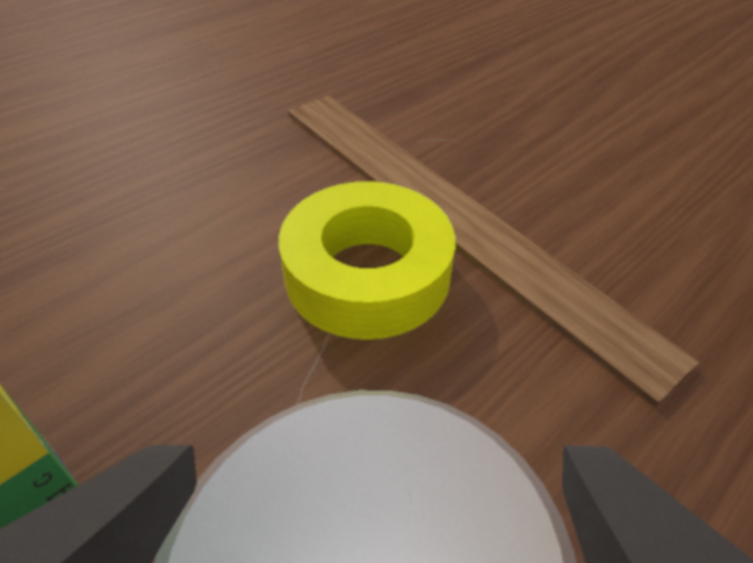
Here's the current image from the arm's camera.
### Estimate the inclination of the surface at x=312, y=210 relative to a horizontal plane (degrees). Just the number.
0

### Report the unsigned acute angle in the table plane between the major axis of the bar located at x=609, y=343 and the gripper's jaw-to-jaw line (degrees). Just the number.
48

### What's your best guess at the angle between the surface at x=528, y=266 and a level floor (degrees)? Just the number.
0

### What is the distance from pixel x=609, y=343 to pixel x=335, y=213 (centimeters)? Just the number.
10.4

